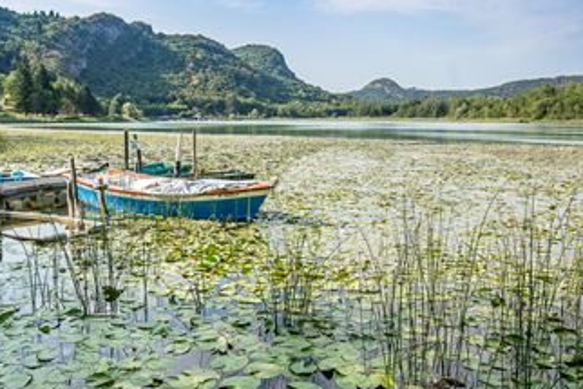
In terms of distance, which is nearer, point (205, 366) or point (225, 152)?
point (205, 366)

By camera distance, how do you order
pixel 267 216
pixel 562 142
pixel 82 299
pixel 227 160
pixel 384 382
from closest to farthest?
pixel 384 382 < pixel 82 299 < pixel 267 216 < pixel 227 160 < pixel 562 142

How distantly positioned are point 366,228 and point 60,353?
6.14 m

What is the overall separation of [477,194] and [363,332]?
31.3 feet

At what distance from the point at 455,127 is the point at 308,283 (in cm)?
6346

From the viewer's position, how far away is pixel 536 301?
5754 mm

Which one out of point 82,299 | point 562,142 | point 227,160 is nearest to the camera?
point 82,299

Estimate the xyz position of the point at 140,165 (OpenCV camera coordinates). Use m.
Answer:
(-4.68, -0.88, 14.36)

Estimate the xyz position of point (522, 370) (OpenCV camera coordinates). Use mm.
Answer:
(1765, 1393, 4209)

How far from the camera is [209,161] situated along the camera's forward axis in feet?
63.5

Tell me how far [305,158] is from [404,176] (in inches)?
273

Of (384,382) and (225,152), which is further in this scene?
(225,152)

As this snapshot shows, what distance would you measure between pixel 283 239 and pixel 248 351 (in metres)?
4.20

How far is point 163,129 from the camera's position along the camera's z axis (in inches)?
1927

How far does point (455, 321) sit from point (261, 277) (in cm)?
233

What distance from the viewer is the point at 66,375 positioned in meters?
3.57

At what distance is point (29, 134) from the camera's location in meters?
30.1

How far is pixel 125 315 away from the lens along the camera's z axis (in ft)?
16.2

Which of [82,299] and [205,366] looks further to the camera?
[82,299]

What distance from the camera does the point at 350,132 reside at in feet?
162

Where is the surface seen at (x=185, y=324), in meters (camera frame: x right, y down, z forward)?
(-1.09, 1.32, 4.78)

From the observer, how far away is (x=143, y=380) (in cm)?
360

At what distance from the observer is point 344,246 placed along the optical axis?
7.98m
